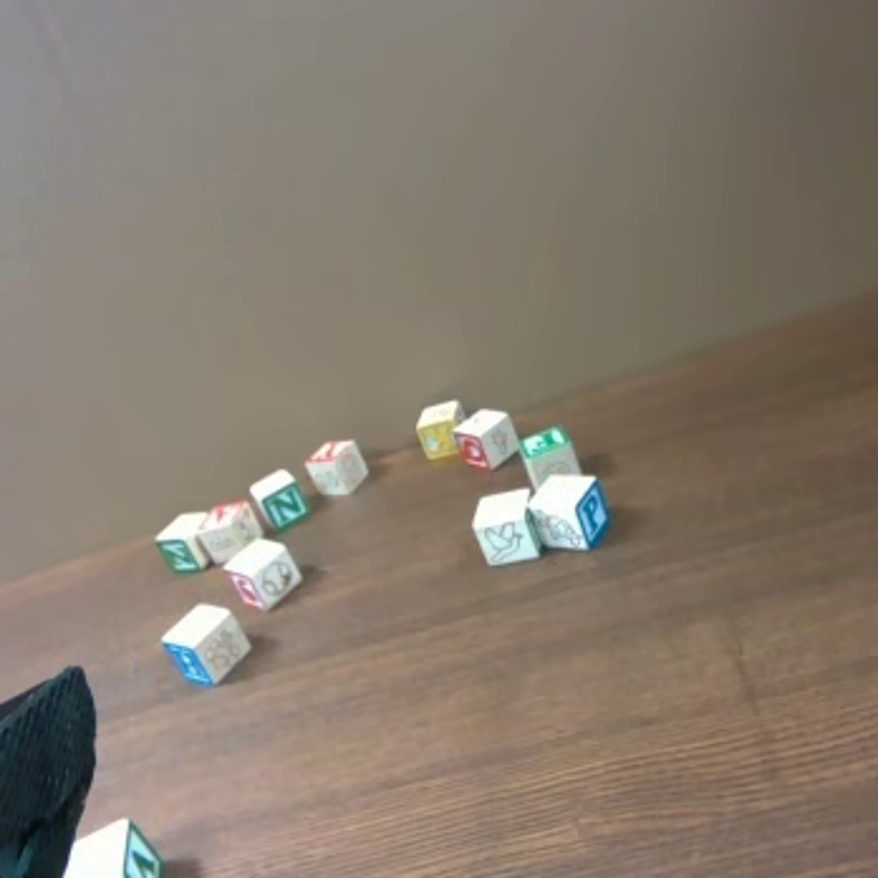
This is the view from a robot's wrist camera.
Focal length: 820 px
If the gripper were to line up with the white cube seen at (x=208, y=647), would it shift left or right?
left
Please estimate how far the airplane cube seen at (x=566, y=503) lies ahead of the gripper tips along its pointing axis. In mm, please.
308mm
Determine the left-right offset of the airplane cube seen at (x=566, y=503) from the fingertips. In mm, please.
right: 39mm
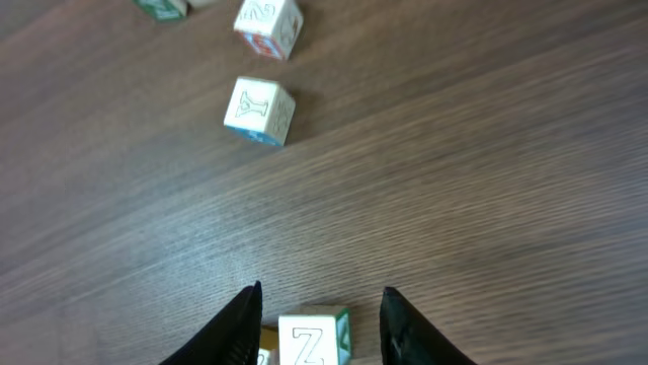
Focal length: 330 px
If the gripper were to line up with the airplane cube seen at (x=261, y=104), would it shift left or right?
left
Please estimate how far the airplane cube seen at (x=261, y=104) lies ahead of the gripper tips along its pointing axis. In mm, please.
121mm
Determine the left-right offset of the white cube seen at (x=268, y=23) from the fingertips. In mm, please.
left: 33mm
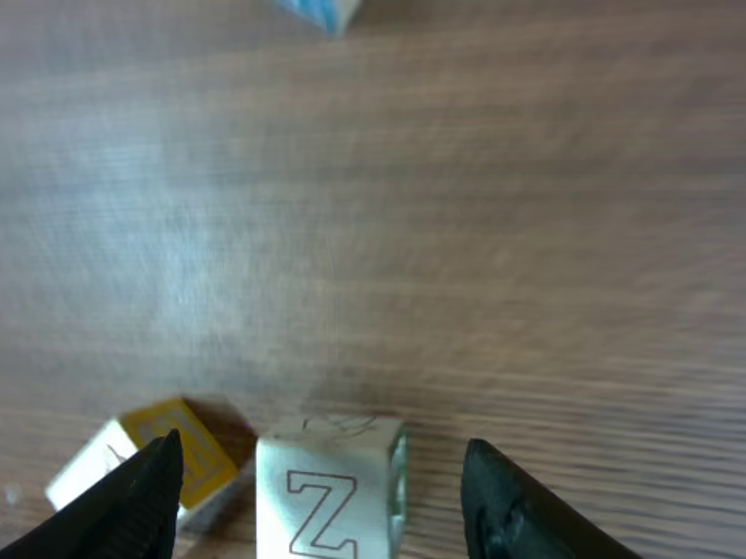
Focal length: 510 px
If the gripper were to line up with the aeroplane cube seen at (x=131, y=429), would it shift left or right?
left
Please estimate how far the aeroplane cube seen at (x=131, y=429) lies ahead of the gripper tips along its pointing axis. In mm, please.
26mm
Determine the left-right offset of the white cube seen at (x=331, y=457) from the fingertips. In mm, please.
right: 2mm
